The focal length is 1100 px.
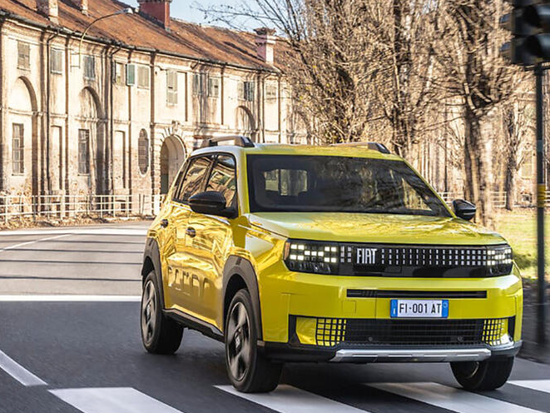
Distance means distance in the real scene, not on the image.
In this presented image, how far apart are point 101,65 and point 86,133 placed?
12.3 feet

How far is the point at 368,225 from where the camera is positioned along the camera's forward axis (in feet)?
25.5

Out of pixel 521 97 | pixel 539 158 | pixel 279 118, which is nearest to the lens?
pixel 539 158

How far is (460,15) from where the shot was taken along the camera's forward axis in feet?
64.8

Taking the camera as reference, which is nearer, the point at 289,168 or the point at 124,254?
the point at 289,168

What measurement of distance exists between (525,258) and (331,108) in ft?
21.1

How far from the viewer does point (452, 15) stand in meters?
20.0

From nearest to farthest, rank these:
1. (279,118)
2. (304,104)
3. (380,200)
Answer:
(380,200) < (304,104) < (279,118)

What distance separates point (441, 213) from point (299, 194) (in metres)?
1.14

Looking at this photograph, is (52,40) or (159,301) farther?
(52,40)

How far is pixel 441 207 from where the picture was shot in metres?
8.85

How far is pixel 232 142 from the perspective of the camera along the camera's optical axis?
9868 mm

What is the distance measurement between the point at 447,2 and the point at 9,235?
20.1 m

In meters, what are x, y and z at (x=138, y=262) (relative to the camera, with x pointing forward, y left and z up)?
(23.45, 2.90, -1.19)

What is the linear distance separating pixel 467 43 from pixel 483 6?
748mm

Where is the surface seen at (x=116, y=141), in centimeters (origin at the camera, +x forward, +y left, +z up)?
(5764, 831, 341)

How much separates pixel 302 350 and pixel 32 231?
111 feet

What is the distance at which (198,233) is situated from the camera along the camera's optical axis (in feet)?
29.4

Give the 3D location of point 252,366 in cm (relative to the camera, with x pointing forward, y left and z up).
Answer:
(751, 15, -109)

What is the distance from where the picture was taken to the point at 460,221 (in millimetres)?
8425

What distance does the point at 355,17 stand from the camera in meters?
25.0

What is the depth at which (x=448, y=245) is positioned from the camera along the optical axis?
751cm

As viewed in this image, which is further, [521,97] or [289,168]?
[521,97]
